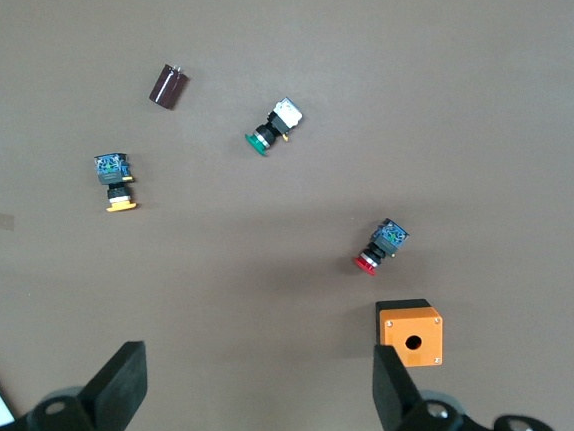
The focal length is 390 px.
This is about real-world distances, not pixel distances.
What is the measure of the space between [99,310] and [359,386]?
0.42 meters

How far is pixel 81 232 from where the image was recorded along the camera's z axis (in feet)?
1.87

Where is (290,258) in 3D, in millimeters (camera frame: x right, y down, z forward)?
(5, 63, 570)

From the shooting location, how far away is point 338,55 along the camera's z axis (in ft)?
1.70

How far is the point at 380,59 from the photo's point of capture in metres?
0.52

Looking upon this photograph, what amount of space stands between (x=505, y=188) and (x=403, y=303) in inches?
8.63

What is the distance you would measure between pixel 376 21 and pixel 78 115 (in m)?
0.43

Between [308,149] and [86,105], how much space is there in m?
0.32

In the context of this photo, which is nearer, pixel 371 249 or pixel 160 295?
pixel 371 249

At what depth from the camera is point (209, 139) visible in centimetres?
54.1

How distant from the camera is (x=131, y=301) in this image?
23.18 inches

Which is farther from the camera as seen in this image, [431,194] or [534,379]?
[534,379]

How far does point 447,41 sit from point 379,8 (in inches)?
3.99

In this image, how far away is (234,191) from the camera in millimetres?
554

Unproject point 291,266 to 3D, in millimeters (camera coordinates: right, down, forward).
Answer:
(7, 75, 573)

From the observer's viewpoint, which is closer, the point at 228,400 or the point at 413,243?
the point at 413,243

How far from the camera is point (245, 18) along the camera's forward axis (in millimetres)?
511

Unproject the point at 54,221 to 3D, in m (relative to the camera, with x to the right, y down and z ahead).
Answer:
(-0.343, 0.009, 0.569)

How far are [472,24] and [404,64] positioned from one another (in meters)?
0.10

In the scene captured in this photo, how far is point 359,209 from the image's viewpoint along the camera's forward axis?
555 mm

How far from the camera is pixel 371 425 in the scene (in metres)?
0.62
